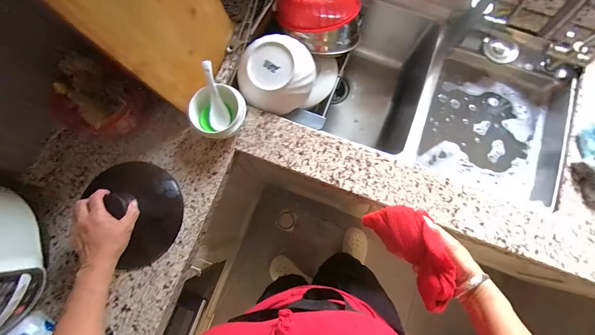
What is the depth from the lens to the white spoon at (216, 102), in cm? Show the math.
Edge pixels: (210, 60), (219, 131)
Physical span across the line of sight ≈ 14.8 cm
Apparent span = √((219 − 210)² + (131 − 60)²) = 72 px
Focal length ≈ 270 px
Depth = focal length × physical span / apparent span = 270 × 14.8 / 72 = 55.5 cm
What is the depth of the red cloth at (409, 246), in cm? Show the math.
Edge pixels: (371, 211), (444, 309)
Physical span across the line of sight ≈ 19.6 cm
Apparent span = √((444 − 371)² + (309 − 211)²) = 122 px
Depth = focal length × physical span / apparent span = 270 × 19.6 / 122 = 43.4 cm
